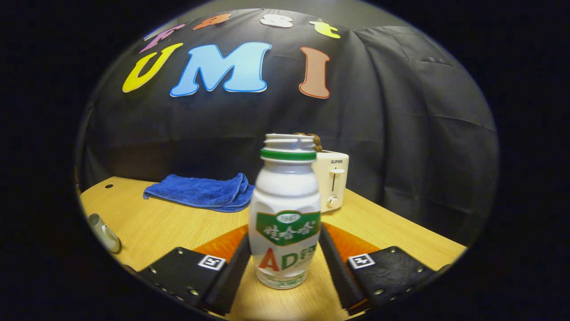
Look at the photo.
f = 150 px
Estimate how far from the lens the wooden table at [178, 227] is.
0.198 m
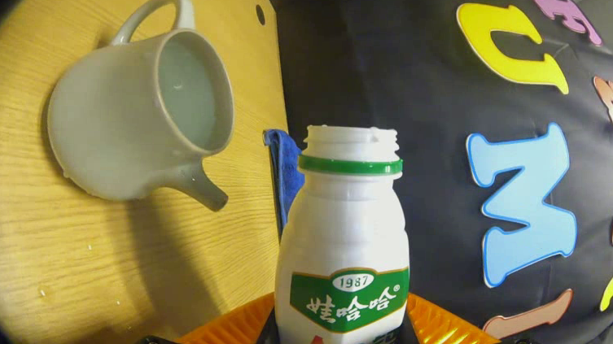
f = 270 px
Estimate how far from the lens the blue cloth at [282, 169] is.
0.393 m
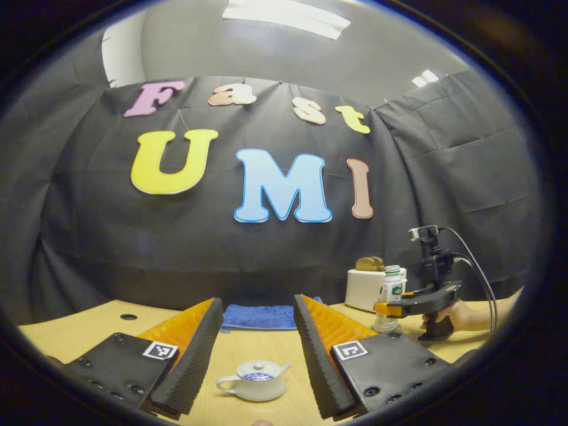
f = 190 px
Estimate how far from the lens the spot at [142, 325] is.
0.346 m
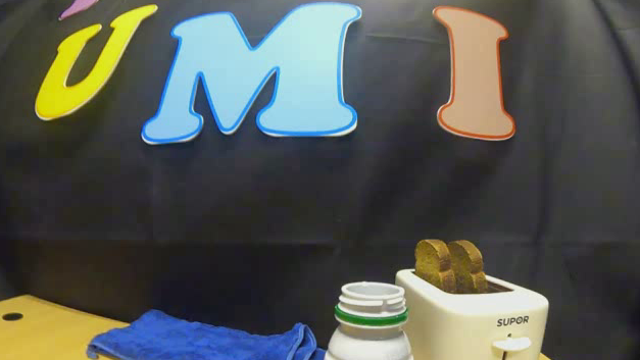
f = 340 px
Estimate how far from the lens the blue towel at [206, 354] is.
0.361 m
